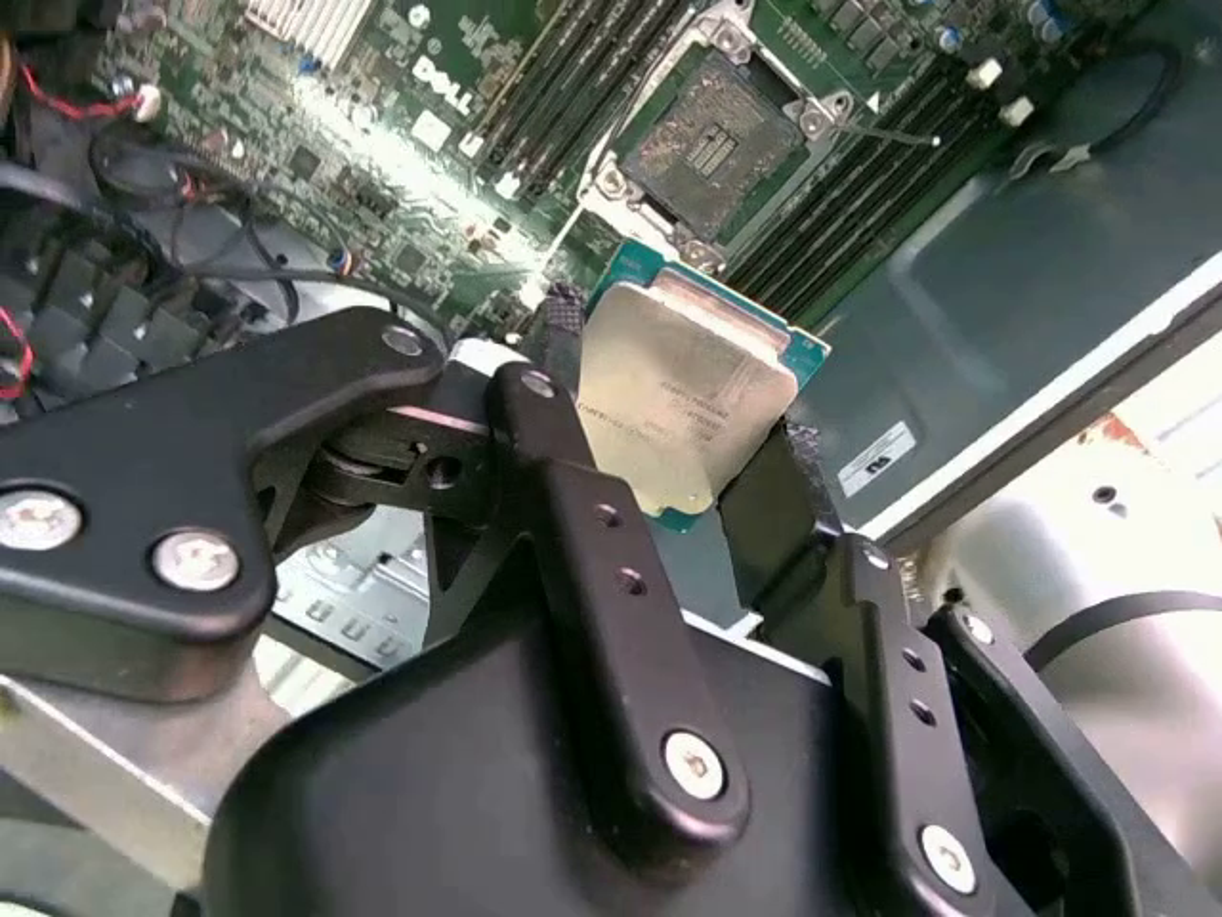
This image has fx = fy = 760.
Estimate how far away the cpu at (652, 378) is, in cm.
15.2
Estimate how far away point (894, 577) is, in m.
0.12
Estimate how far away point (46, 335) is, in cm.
28.5
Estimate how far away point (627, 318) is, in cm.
13.7
